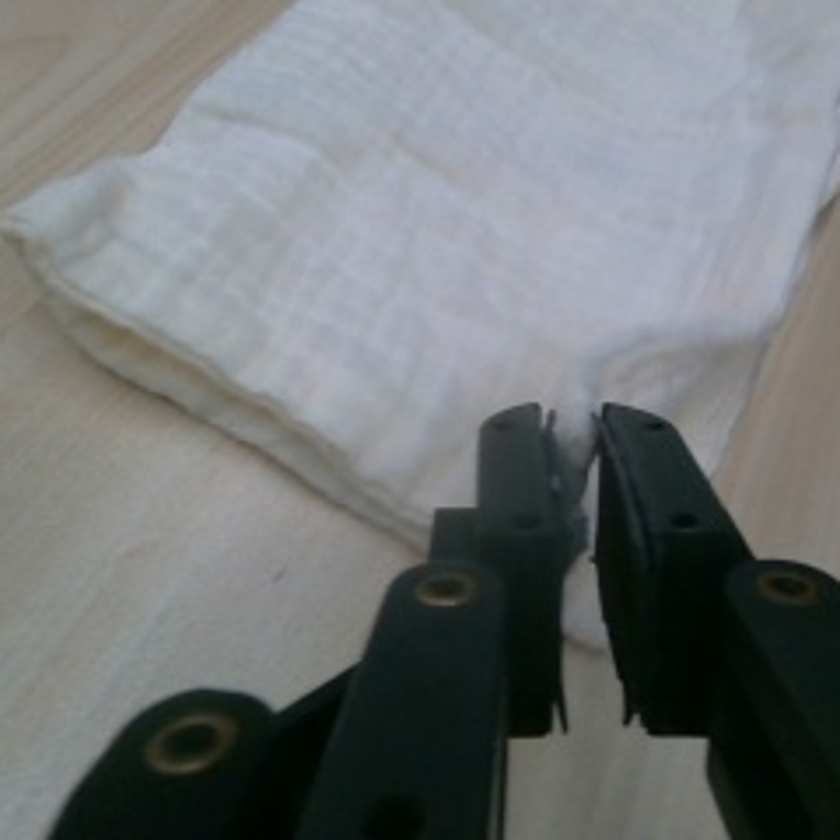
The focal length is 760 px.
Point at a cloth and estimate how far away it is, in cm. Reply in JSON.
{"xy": [456, 218], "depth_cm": 17.0}
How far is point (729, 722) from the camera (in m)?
0.068
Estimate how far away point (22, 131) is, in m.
0.160
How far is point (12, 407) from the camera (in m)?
0.130
